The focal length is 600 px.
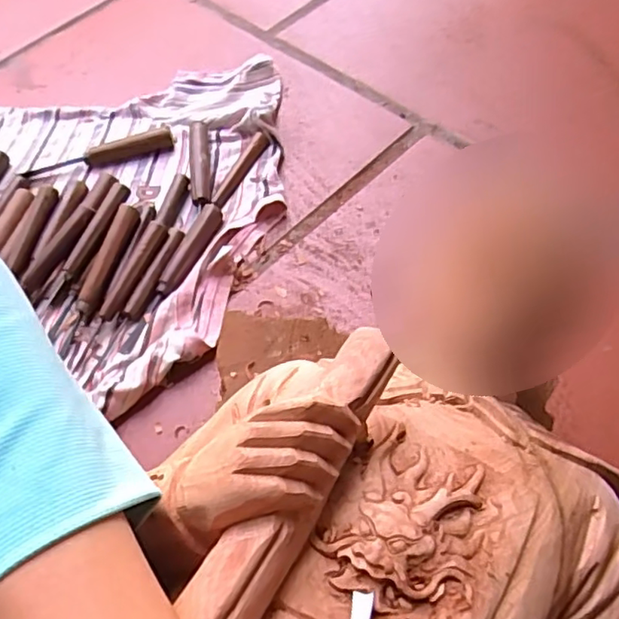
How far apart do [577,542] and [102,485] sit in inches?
7.39

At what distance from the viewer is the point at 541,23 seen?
2.695 ft

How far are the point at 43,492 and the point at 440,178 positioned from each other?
0.531m

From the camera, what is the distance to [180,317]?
1.848 feet

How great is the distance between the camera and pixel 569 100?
691mm

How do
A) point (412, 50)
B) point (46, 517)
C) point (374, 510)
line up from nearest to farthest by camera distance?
point (46, 517) < point (374, 510) < point (412, 50)

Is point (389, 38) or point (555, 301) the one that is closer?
point (555, 301)

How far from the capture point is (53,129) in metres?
0.729

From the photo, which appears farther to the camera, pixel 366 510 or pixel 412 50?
pixel 412 50

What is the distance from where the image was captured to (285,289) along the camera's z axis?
58.2 cm

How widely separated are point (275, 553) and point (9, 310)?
0.123 m

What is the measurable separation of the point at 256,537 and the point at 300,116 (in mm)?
611

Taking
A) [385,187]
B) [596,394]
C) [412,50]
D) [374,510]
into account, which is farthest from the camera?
[412,50]

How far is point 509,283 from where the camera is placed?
1.839ft

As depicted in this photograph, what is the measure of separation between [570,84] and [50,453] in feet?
2.412

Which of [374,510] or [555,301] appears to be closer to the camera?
[374,510]

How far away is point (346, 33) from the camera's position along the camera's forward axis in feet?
2.699

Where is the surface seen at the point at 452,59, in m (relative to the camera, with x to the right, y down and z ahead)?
(0.185, -0.322, 0.772)

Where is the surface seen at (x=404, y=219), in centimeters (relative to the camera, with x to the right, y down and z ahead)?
(9.6, -9.1, 60.3)

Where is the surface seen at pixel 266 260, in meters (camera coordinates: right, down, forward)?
(-0.043, -0.049, 0.608)

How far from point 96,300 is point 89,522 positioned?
428mm

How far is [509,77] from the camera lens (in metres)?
0.728

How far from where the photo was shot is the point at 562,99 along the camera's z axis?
2.263 ft
